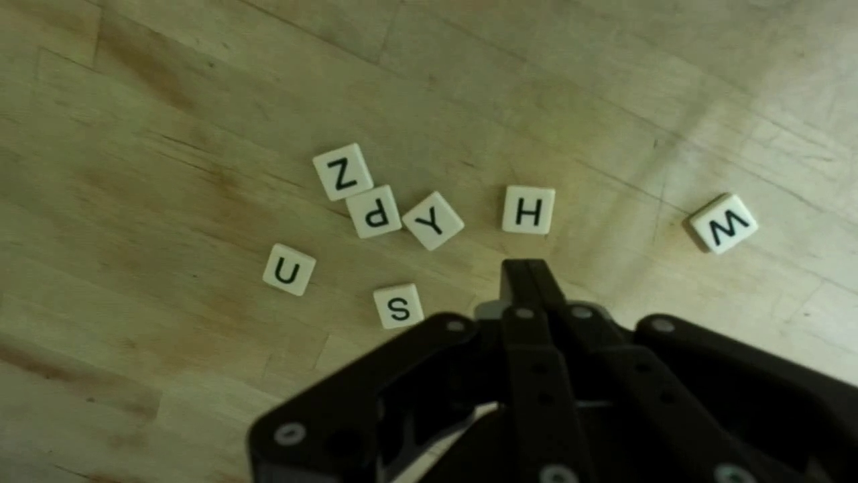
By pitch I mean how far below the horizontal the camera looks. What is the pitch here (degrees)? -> About 67°
